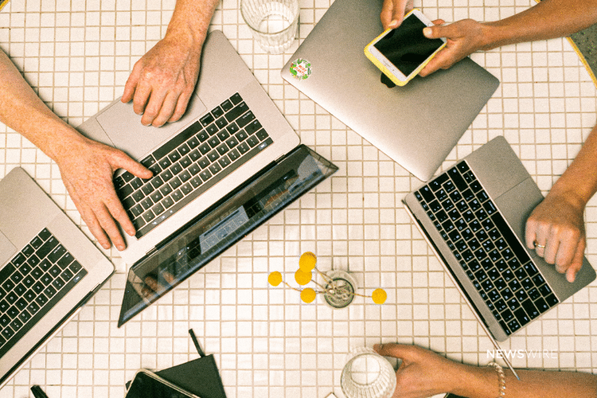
(1) Please determine how far apart the laptop keyboard at (486, 248) and the silver laptop at (204, 174) are.
(a) 97.6 cm
(b) 210.9 cm
(c) 45.1 cm
Solution: (c)
(2) Estimate the distance from the camera to the yellow phone case at (386, 69).
(a) 31.3 cm
(b) 68.4 cm
(c) 149.5 cm
Solution: (b)
(3) What's the depth to the laptop keyboard at (486, 248)?
(a) 38.6 cm
(b) 71.1 cm
Solution: (b)
(4) How far from the camera would you say the spot at (224, 34) is?
(a) 36.1 cm
(b) 159.0 cm
(c) 75.8 cm
Solution: (c)
(5) How far from the camera would you say the silver laptop at (204, 174) is?
(a) 113.6 cm
(b) 71.5 cm
(c) 180.4 cm
Solution: (b)
(6) How far from the camera would you say the smartphone at (404, 48) is?
(a) 97.9 cm
(b) 48.2 cm
(c) 68.7 cm
Solution: (c)
